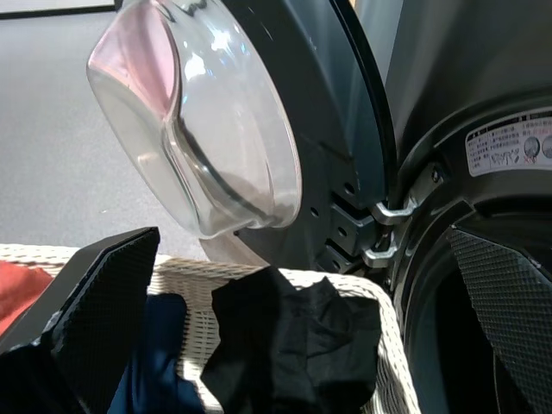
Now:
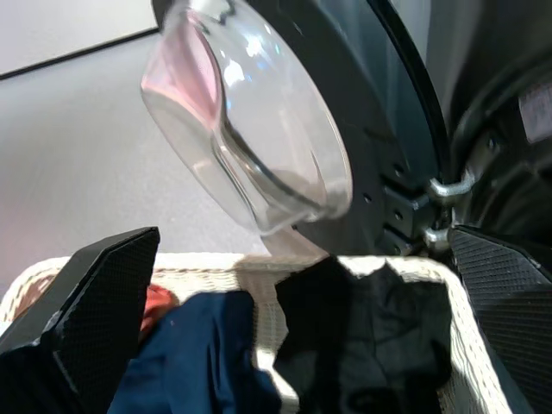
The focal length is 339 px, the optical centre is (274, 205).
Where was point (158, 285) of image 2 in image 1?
hidden
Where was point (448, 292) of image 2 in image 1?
[379, 311]
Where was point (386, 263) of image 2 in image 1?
[325, 278]
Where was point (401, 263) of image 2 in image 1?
[339, 280]
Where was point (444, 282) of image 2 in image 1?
[377, 301]
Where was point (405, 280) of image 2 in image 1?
[342, 296]
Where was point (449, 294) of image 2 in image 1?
[381, 313]
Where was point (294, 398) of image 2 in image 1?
[219, 409]
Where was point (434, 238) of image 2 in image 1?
[373, 258]
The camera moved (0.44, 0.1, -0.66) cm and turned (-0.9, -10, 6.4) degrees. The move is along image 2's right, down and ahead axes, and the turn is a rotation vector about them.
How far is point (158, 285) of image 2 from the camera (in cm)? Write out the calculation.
Match in image 1: hidden, so can't triangulate
Depth ≈ 30.9 cm
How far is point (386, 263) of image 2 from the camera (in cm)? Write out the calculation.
Match in image 1: (325, 278)
Lens distortion: small
Without the rotation = (325, 278) rotated by (0.9, 10, -6.4) degrees = (395, 266)
Shift in x = 395 - 386 = 9 px, too small to triangulate
Depth ≈ 26.3 cm
